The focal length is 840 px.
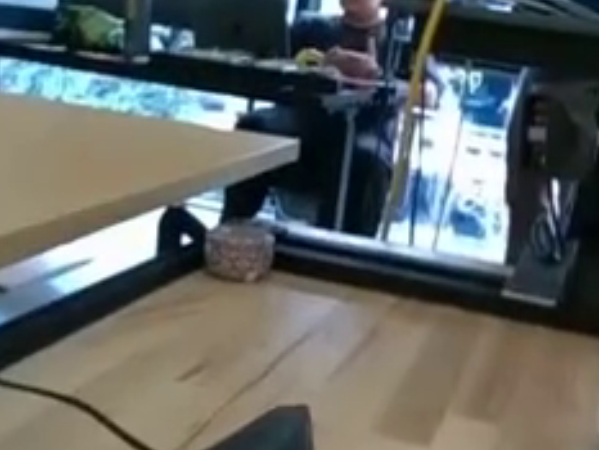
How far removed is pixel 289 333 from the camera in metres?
0.683

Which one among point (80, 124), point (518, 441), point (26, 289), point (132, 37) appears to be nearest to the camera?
point (518, 441)

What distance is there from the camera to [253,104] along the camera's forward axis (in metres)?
2.507

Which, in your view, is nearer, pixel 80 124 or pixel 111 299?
pixel 111 299

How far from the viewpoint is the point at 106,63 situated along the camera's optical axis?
251.1 centimetres

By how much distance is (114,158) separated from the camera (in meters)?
0.935

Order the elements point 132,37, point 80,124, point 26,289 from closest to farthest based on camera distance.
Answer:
point 26,289
point 80,124
point 132,37

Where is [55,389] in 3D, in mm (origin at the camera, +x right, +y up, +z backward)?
(-153, -106, -551)

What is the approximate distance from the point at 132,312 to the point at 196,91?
1.866 meters

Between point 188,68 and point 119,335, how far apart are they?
1.895 metres

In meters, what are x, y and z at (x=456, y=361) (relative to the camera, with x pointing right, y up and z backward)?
(0.127, -0.110, -0.656)

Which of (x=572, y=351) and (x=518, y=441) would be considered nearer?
(x=518, y=441)

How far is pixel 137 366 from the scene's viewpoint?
1.962 feet

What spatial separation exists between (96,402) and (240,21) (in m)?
2.340

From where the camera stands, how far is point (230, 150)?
1063 millimetres

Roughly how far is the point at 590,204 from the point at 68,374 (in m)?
0.437

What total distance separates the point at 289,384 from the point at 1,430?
0.612 feet

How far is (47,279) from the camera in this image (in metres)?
0.678

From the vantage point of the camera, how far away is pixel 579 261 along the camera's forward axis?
71.9cm

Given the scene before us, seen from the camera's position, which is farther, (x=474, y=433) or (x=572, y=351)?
(x=572, y=351)

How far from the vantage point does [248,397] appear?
0.564m

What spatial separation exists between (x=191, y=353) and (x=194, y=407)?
8.8 centimetres

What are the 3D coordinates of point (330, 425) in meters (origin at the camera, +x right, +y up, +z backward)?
(0.020, -0.129, -0.529)
